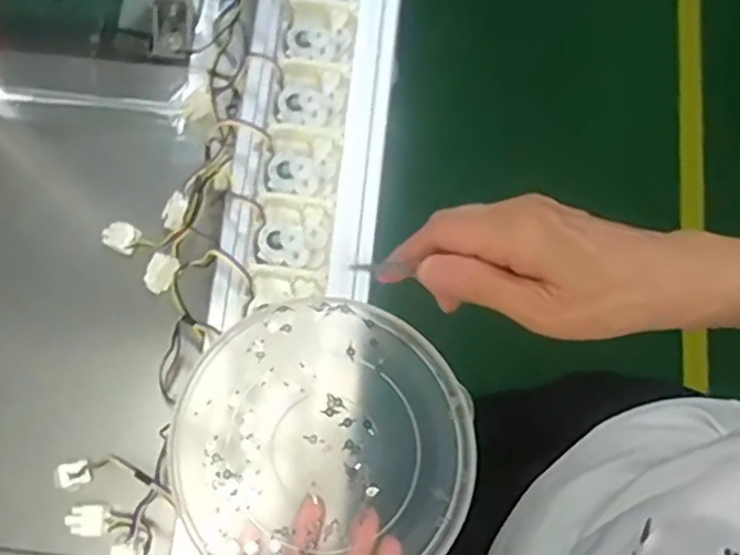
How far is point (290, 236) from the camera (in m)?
0.458
